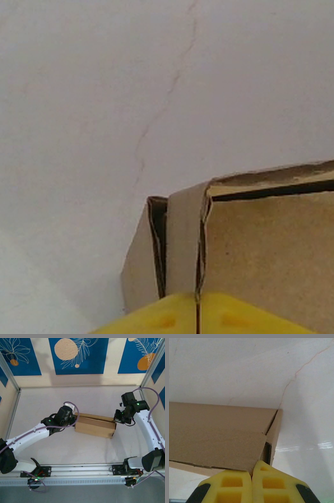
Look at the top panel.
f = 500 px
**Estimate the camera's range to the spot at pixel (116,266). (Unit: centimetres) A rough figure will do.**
28 centimetres

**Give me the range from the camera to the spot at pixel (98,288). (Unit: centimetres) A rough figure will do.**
27 centimetres

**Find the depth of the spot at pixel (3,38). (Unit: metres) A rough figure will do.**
0.32 metres

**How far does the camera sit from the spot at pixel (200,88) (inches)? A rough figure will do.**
13 inches

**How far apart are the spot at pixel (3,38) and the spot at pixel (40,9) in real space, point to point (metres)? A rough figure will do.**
0.03 metres

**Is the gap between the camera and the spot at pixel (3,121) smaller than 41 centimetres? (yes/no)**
yes

